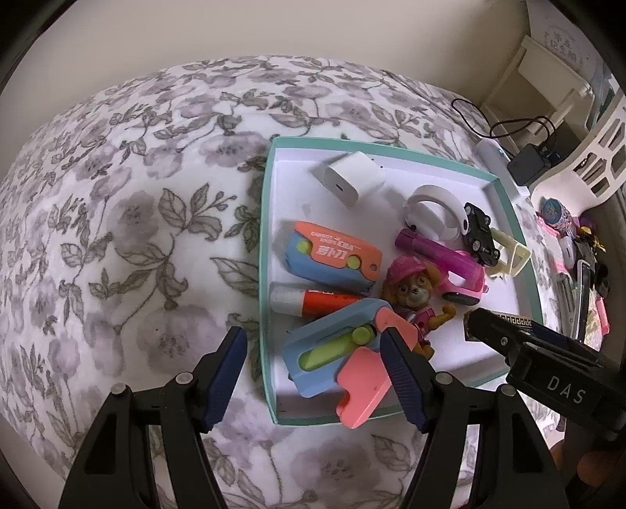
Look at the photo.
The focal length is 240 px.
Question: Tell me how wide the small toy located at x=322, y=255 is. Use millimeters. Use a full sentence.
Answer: The small toy located at x=322, y=255 is approximately 40 millimeters in width.

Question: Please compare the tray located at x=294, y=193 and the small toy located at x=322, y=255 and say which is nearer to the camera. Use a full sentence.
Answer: Looking at the tray located at x=294, y=193 and the small toy located at x=322, y=255, what sits nearer the lens is the small toy.

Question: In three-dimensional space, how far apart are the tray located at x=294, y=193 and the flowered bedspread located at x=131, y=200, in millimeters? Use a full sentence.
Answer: The tray located at x=294, y=193 and the flowered bedspread located at x=131, y=200 sit about 172 millimeters from each other.

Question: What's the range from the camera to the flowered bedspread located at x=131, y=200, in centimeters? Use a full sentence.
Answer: Measured from the camera, the flowered bedspread located at x=131, y=200 is 19.0 centimeters away.

